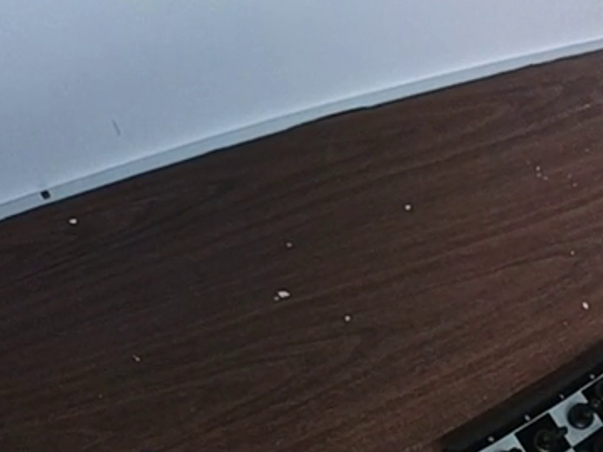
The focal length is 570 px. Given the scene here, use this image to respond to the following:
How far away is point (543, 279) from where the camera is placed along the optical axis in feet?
1.471

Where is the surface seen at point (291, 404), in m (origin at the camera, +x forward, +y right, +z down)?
(0.399, -0.009, 0.129)

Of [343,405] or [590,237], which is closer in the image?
[343,405]

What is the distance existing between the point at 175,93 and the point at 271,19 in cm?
11.3

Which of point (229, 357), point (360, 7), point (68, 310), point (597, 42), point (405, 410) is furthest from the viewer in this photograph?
point (597, 42)

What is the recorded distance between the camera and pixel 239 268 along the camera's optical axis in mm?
471

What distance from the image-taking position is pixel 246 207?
20.00 inches

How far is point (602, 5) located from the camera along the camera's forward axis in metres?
0.623

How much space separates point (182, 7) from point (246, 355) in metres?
0.290

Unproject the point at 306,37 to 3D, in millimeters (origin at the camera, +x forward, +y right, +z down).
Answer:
(523, 3, -180)

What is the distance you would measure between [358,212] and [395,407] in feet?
0.589

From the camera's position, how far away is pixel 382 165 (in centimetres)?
53.2

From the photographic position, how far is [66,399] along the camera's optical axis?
40.5cm

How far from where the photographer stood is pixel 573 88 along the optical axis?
59.3 centimetres

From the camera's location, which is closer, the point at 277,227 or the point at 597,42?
the point at 277,227

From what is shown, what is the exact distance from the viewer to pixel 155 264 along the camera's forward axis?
0.475 m

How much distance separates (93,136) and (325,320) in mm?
282

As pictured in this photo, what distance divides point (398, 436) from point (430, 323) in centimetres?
9.5

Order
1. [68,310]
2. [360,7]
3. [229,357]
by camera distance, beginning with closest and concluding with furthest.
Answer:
[229,357] < [68,310] < [360,7]

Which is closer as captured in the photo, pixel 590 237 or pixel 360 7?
pixel 590 237

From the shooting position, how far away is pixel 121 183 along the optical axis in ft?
1.743

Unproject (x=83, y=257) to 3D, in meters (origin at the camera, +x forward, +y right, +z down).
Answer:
(0.482, -0.195, 0.030)

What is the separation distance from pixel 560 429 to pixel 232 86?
41.5 cm
